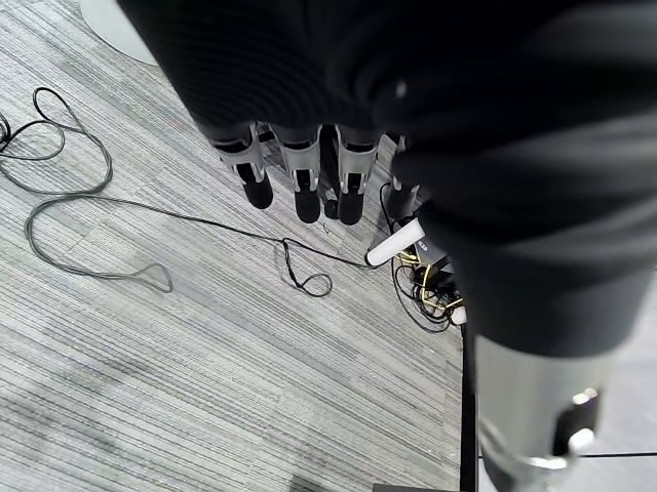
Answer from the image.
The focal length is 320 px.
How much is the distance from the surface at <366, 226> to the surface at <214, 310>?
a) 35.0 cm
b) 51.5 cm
b
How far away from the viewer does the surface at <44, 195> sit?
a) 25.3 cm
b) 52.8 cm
b
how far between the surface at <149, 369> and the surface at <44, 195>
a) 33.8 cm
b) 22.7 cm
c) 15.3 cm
a
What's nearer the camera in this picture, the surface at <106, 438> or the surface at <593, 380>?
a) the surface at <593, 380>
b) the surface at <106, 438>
a
